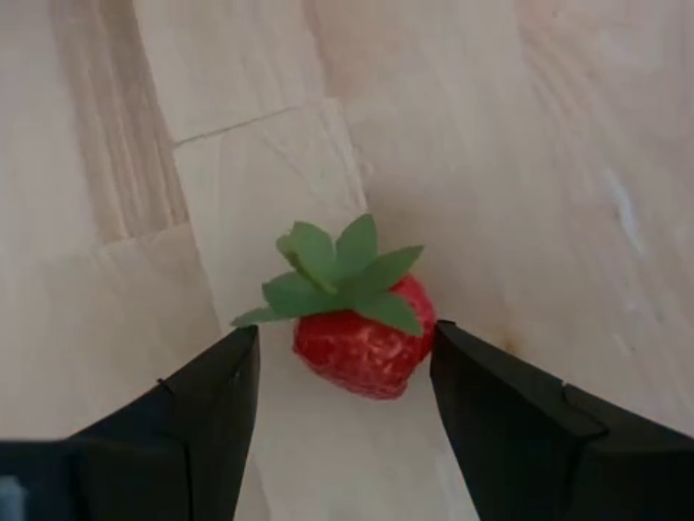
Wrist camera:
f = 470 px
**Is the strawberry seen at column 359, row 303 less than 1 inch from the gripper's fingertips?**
Yep.

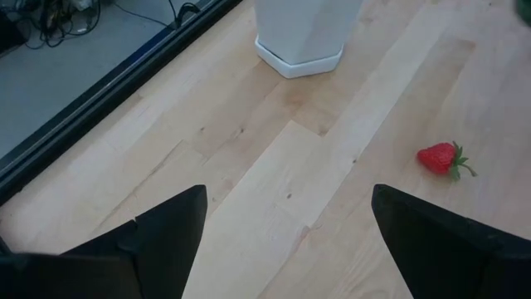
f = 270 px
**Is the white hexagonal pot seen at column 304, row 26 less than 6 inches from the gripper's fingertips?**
Nope.

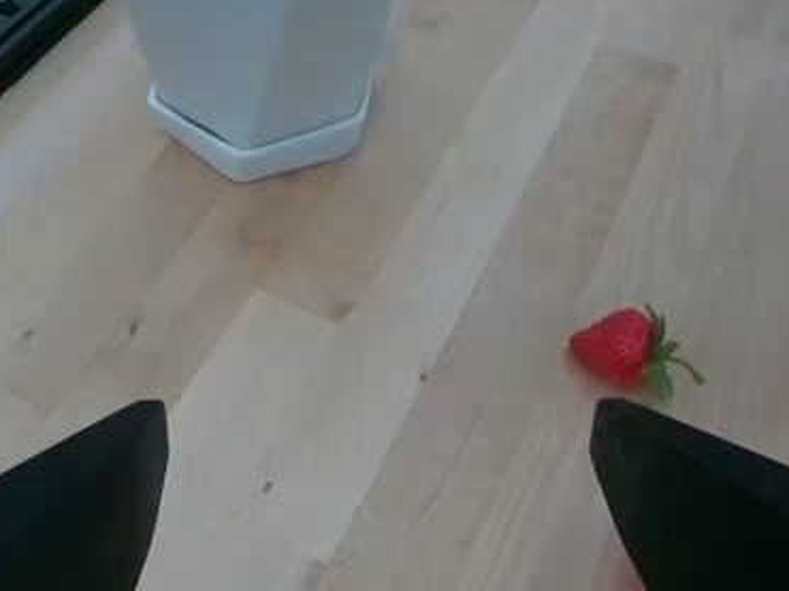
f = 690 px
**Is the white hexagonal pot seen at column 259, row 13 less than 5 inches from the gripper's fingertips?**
Nope.

